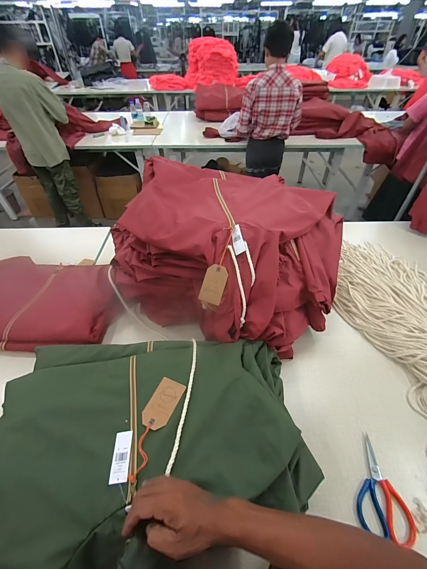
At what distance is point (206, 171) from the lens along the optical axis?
0.932 meters

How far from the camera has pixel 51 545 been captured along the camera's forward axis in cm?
40.0

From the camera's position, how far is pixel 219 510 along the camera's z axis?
1.186 ft

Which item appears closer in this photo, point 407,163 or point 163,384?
point 163,384

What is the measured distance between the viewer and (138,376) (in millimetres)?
589

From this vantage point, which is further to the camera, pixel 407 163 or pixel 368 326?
pixel 407 163

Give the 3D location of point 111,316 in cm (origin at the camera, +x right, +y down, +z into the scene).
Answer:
(-33.1, 10.3, 84.7)

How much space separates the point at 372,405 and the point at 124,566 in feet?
2.090

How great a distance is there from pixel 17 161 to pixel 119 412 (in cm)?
241.0

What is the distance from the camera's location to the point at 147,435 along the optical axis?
503 millimetres

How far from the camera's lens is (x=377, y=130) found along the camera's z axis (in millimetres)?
2170

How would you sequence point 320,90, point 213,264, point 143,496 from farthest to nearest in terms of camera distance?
1. point 320,90
2. point 213,264
3. point 143,496

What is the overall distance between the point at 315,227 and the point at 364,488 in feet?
2.138

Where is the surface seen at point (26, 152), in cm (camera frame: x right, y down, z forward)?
(-137.7, -96.8, 192.0)

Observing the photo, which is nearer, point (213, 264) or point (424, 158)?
point (213, 264)

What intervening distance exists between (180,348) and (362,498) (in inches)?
19.63

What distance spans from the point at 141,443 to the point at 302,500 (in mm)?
311

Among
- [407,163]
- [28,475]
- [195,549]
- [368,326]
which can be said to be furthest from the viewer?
[407,163]

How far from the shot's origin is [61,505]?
16.98 inches

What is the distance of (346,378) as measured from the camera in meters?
0.735

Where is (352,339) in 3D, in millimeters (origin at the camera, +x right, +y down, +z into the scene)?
(435, 173, 816)

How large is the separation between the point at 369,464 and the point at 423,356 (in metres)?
0.339

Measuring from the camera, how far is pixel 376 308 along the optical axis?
86.8 centimetres
